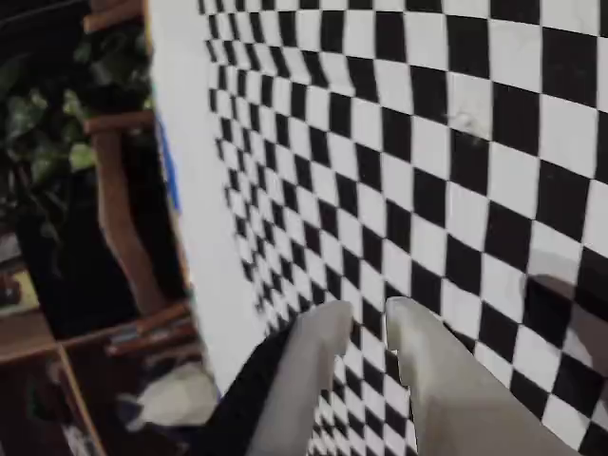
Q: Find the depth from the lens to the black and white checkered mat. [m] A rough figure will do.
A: 0.18 metres.
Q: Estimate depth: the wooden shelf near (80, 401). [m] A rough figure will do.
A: I'd estimate 1.21 metres.
